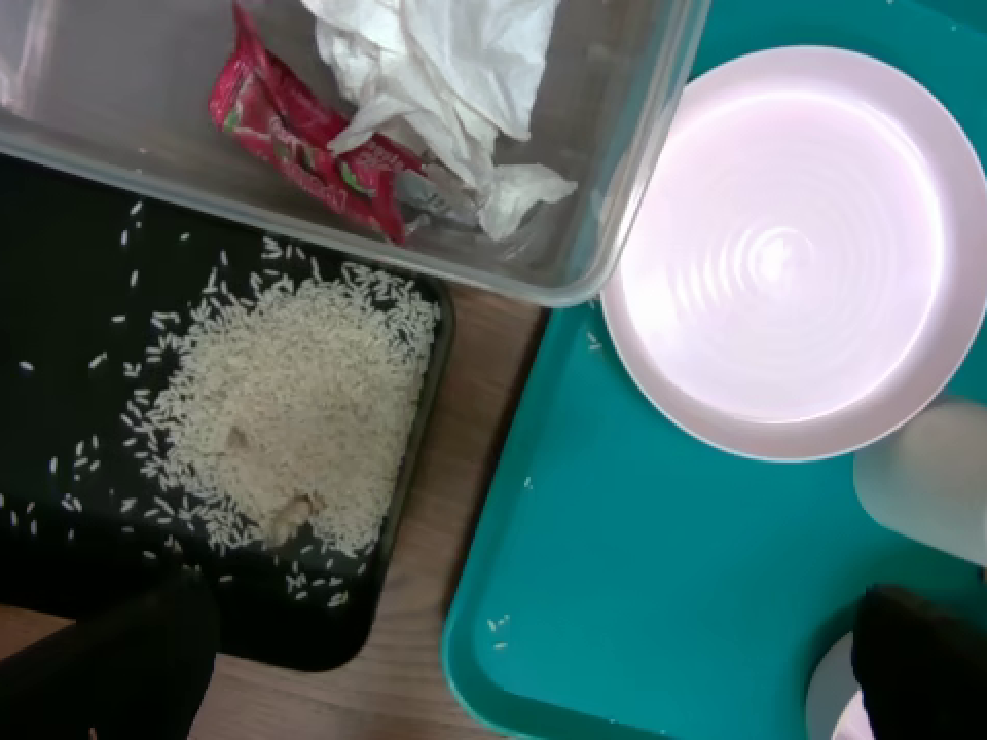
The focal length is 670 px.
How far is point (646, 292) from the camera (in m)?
0.313
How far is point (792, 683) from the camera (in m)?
0.352
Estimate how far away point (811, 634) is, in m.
0.349
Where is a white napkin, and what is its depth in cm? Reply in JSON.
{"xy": [434, 60], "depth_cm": 24.8}
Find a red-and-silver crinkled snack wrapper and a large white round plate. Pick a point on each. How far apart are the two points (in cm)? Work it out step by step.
Red-and-silver crinkled snack wrapper: pixel (264, 105), depth ≈ 25.4 cm
Large white round plate: pixel (798, 286), depth ≈ 32.2 cm
Gap in the image plane ≈ 23.8 cm
Depth gap = 32.2 - 25.4 = 6.8 cm
Total distance = sqrt(gap in the image plane^2 + depth gap^2) = sqrt(23.8^2 + 6.8^2) = 24.8 cm
